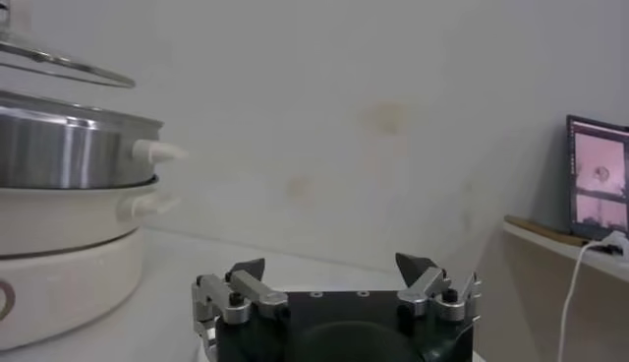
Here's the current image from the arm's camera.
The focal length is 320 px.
1. How far away does point (x=439, y=17) sit from the point where this was shot, in inches? Just the number.
25.1
2. Is distance camera to point (x=204, y=90) smaller than 50 inches?
Yep.
3. How far apart are point (x=283, y=76) and point (x=572, y=33) in real space, point to point, in inches? Just the number.
23.2
4. What's the distance from my viewpoint to point (x=421, y=124), in inches? Just the number.
26.2
5. what is distance of point (x=572, y=33) to the camera
Answer in inches. Just the number.
25.4
6. How far apart, point to point, are point (x=312, y=243) and point (x=388, y=72), in inches? Just the number.
15.2
7. Estimate the camera's range to point (x=388, y=72). Answer in inches. Just the number.
25.6
8. Could you estimate how far point (x=283, y=76) is from the camera, in inches? Just the number.
25.5
